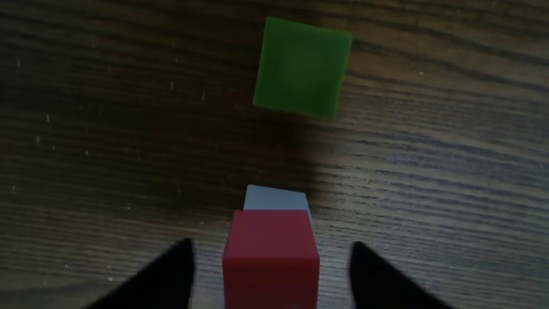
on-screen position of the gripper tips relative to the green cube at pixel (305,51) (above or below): below
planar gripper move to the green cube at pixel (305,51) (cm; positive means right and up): [+1, +7]
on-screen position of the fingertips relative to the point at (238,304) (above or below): above
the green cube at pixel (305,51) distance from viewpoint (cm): 8
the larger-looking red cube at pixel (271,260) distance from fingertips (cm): 2
